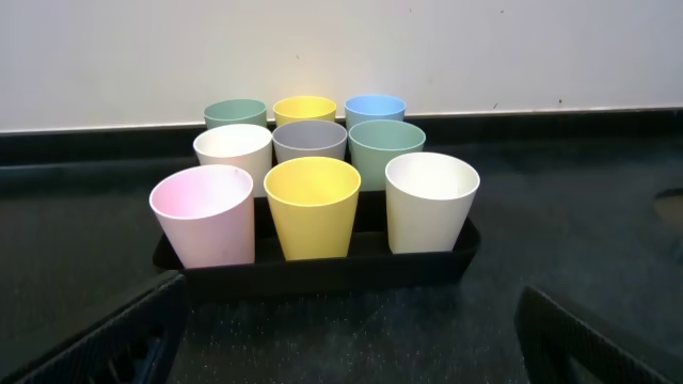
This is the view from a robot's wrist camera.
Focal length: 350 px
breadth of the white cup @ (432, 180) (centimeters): 6.5
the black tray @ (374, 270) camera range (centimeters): 27.7
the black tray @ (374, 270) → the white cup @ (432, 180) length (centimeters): 9.7
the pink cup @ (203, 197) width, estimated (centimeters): 6.6
